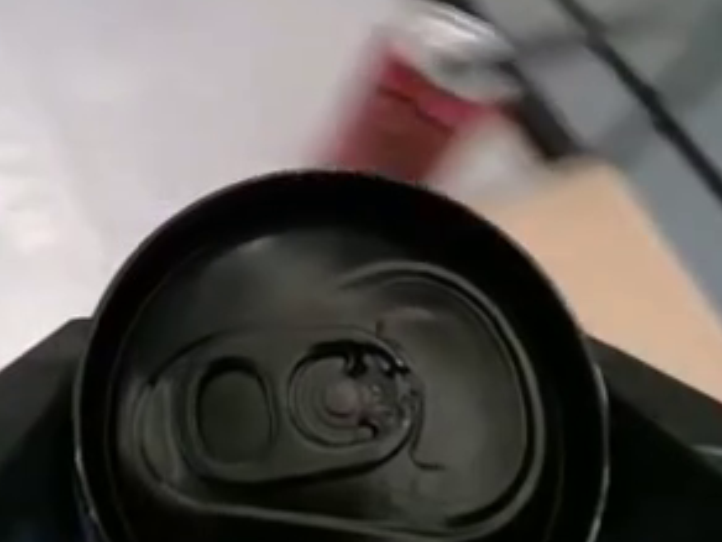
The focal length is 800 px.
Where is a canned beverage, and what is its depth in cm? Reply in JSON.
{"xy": [436, 90], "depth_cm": 37.0}
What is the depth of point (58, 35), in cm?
48.5
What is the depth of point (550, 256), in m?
0.427
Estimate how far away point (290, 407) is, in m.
0.082
